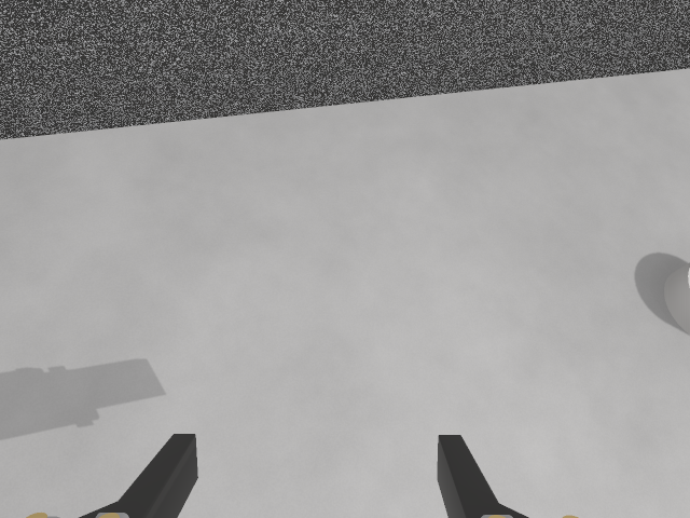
> Looking at this photo, is the spot at 415,435 farther from the camera than the spot at 598,291? True or false?
false
> Estimate the camera's range to the spot at 70,232. (in cm)
25.4
> am i right that the spot at 19,33 is further from camera than the spot at 528,390
True or false?
true
> How far is the spot at 346,435 from where the picture was taken, in cm?
22.9
> depth of the spot at 289,448
(in cm)
22.3
